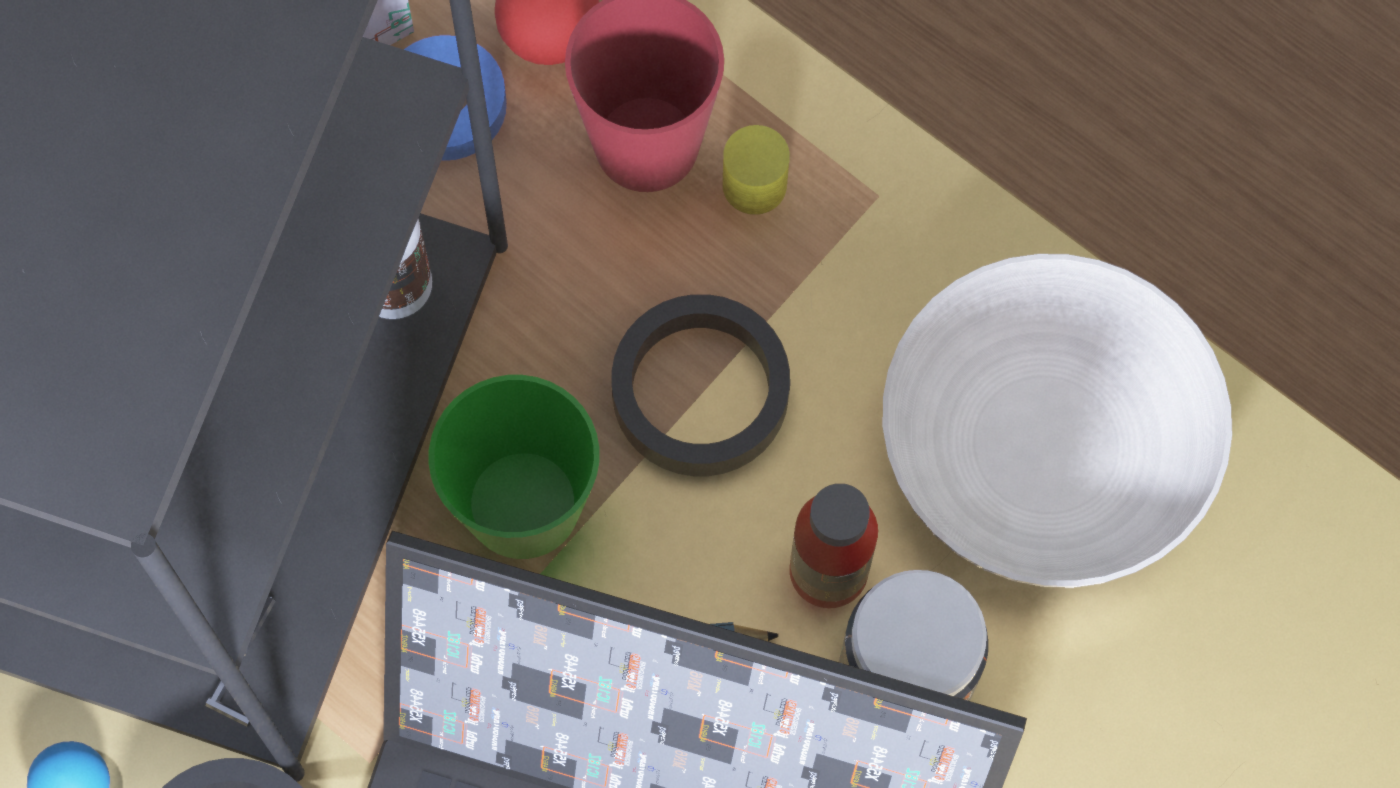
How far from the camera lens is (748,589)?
154.2 cm

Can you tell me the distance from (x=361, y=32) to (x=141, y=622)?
0.311 metres

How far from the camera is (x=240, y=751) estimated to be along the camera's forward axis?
1502 millimetres

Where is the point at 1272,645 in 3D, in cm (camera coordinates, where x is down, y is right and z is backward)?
(13.7, 31.1, -153.5)

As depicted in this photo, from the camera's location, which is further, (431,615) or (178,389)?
(431,615)

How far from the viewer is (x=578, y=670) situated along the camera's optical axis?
1390 millimetres

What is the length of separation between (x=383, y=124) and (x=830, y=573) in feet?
1.082

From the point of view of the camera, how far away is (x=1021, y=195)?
2623 mm

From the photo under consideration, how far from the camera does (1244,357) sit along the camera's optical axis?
257.4cm

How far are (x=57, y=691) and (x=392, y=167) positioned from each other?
36.6cm

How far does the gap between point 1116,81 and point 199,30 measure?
5.357 ft

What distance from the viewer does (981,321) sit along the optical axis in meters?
1.570

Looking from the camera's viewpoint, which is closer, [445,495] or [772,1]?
[445,495]

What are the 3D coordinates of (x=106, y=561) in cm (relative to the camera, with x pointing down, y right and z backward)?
(7.7, -27.4, -130.4)

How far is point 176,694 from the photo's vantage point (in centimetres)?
150.9

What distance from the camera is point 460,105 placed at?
1.386m

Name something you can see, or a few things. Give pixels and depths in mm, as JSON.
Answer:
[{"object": "bowl", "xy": [1056, 420], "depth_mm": 1570}, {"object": "bottle", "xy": [833, 546], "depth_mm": 1448}]

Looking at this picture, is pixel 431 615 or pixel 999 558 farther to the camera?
pixel 999 558
